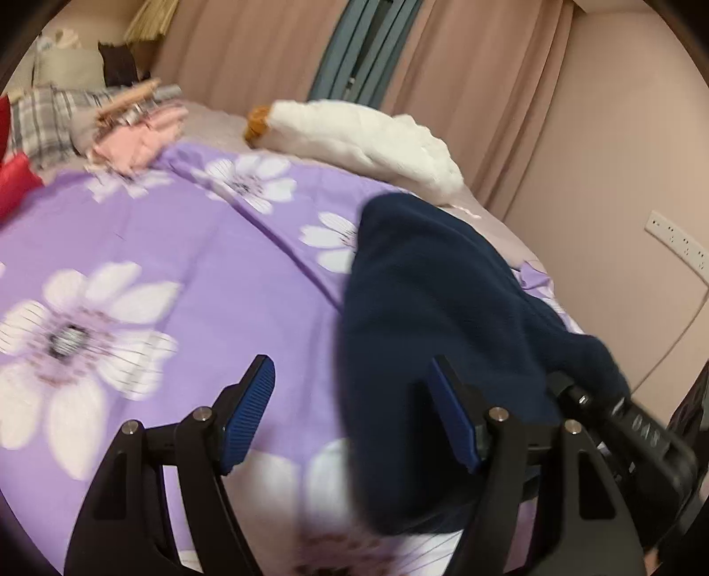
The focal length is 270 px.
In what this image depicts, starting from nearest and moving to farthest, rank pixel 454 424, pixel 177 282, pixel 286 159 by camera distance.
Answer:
pixel 454 424
pixel 177 282
pixel 286 159

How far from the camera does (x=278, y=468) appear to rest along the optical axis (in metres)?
0.132

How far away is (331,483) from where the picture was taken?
13.6 centimetres

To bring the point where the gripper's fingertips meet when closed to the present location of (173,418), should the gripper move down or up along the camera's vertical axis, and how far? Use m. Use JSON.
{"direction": "down", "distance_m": 0.047}

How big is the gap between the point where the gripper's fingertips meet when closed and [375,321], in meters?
0.043

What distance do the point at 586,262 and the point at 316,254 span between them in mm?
1094

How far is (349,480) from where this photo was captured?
0.464ft

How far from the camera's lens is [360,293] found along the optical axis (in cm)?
19.1

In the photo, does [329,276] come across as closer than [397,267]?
No

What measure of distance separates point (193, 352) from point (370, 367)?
0.446 ft

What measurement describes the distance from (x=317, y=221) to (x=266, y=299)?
23.4 centimetres

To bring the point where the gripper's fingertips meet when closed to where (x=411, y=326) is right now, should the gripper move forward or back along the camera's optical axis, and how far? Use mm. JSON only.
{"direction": "forward", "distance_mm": 28}

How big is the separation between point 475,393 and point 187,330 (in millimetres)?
211

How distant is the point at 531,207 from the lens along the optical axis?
1177 millimetres

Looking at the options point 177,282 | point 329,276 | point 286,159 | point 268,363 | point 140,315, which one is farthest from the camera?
point 286,159

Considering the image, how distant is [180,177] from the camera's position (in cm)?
44.6

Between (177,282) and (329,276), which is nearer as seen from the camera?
(177,282)

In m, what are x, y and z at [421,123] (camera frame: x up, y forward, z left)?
(0.792, 1.088, -0.310)

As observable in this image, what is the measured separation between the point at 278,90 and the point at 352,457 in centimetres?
136.5

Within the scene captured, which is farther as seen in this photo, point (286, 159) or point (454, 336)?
point (286, 159)

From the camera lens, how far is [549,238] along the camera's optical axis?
1.037 meters

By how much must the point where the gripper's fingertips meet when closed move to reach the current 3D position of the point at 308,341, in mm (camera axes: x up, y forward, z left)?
(-10, 102, 42)

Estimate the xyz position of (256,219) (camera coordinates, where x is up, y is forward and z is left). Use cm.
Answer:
(10.4, 36.8, 14.4)

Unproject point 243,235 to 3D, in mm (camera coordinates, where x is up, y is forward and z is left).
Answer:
(75, 340, 153)

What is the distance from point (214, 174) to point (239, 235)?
0.780ft

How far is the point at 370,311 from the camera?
175mm

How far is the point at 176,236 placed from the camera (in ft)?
0.936
